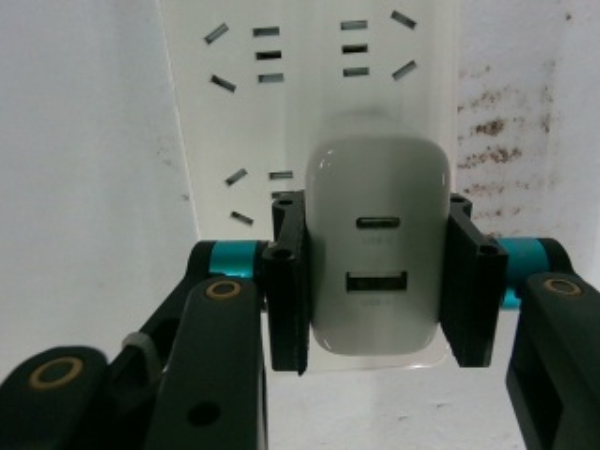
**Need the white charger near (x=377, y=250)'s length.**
roughly 0.052 m

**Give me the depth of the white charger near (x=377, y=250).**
roughly 0.092 m

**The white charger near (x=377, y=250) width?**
roughly 0.030 m

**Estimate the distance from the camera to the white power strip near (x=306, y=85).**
roughly 0.121 m

